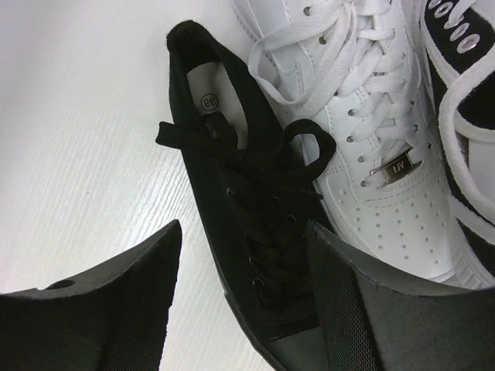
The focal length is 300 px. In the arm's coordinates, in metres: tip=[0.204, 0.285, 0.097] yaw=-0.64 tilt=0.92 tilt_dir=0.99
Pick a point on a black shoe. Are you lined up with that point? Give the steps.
Black shoe: at (257, 199)
Spot straight below the gripper: (246, 224)
Offset right in the picture ≈ 0.006 m
Offset up in the picture ≈ 0.014 m
Picture right, in the arm's axes = (cos(yaw), sin(yaw)) = (cos(-0.64), sin(-0.64)) = (0.802, -0.597)
Picture up, in the arm's axes = (-sin(yaw), cos(yaw)) = (0.597, 0.802)
Move = offset right · picture right + offset up · picture up = 0.006 · (0.802, -0.597) + 0.014 · (0.597, 0.802) = (0.013, 0.008) m
New position = tip + move = (0.204, 0.285) + (0.013, 0.008) = (0.217, 0.293) m
Distance to move = √(0.013² + 0.008²) = 0.015 m
Lined up (within 0.02 m)? 0.015 < 0.02, so yes
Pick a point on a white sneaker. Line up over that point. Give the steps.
White sneaker: at (343, 57)
Spot straight below the gripper: (246, 224)
Offset right in the picture ≈ 0.047 m
Offset up in the picture ≈ 0.076 m
Picture right, in the arm's axes = (cos(yaw), sin(yaw)) = (cos(-0.64), sin(-0.64)) = (0.802, -0.597)
Picture up, in the arm's axes = (-sin(yaw), cos(yaw)) = (0.597, 0.802)
Move = offset right · picture right + offset up · picture up = 0.047 · (0.802, -0.597) + 0.076 · (0.597, 0.802) = (0.083, 0.033) m
New position = tip + move = (0.204, 0.285) + (0.083, 0.033) = (0.287, 0.318) m
Distance to move = √(0.083² + 0.033²) = 0.089 m
Already lined up (within 0.02 m)? 0.089 ≥ 0.02, so no
